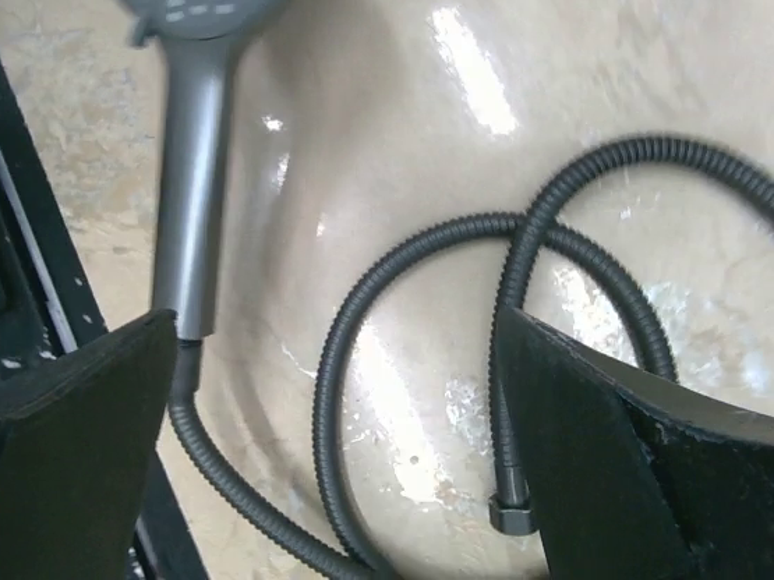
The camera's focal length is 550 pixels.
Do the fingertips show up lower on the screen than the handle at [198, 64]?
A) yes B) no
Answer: A
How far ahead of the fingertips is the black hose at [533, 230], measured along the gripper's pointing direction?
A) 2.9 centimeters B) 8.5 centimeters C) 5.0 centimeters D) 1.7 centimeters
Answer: B
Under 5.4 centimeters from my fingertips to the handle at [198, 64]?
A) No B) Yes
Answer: A
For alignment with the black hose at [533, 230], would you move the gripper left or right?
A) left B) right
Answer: B
